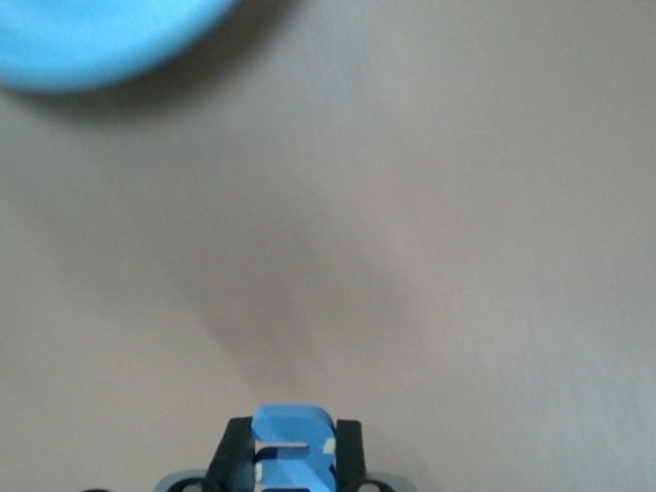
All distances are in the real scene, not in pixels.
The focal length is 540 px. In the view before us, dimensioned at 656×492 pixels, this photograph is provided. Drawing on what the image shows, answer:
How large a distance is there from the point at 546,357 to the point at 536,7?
13.1 cm

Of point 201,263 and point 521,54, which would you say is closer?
point 521,54

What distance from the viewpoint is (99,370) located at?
0.757ft

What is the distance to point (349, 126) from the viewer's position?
21.2 cm

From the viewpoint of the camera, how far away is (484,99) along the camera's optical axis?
0.204m

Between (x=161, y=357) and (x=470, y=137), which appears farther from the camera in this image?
(x=161, y=357)

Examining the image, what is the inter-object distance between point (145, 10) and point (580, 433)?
23.6 centimetres

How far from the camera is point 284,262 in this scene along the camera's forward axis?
217mm

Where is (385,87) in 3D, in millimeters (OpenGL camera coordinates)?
(22, 61, -209)

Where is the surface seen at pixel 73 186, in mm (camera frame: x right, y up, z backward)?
(-110, 25, -230)

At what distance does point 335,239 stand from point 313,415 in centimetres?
8.1

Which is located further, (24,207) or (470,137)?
(24,207)

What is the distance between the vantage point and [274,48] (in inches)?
8.48

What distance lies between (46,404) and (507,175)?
0.220 meters

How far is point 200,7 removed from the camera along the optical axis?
0.200 meters

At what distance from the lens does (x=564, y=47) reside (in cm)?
19.9

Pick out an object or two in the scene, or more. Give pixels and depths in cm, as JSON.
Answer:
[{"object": "light blue letter", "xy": [292, 487], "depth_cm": 14.8}]

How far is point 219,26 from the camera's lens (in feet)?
0.716
